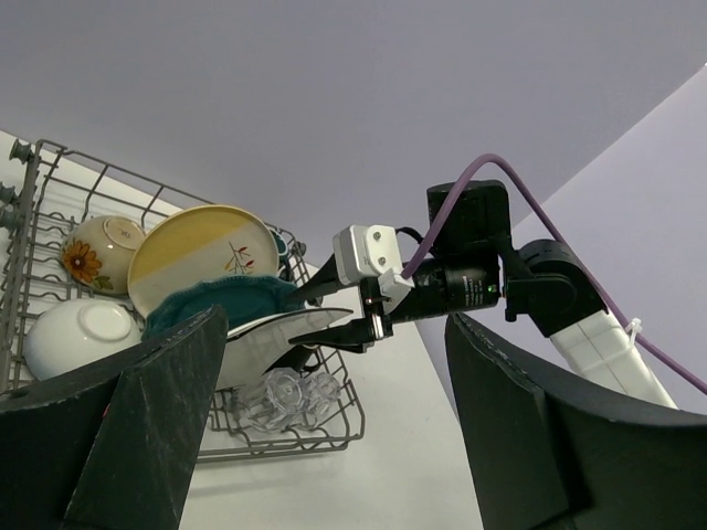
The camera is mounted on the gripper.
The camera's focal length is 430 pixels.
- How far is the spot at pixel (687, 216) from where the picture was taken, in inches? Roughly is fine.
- approx. 33in
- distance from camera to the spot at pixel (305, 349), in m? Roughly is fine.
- approx. 0.67m
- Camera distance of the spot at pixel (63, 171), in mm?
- approx. 680mm
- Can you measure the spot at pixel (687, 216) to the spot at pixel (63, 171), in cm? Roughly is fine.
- approx. 113cm
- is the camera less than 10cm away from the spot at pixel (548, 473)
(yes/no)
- yes
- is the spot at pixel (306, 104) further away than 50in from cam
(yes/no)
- no
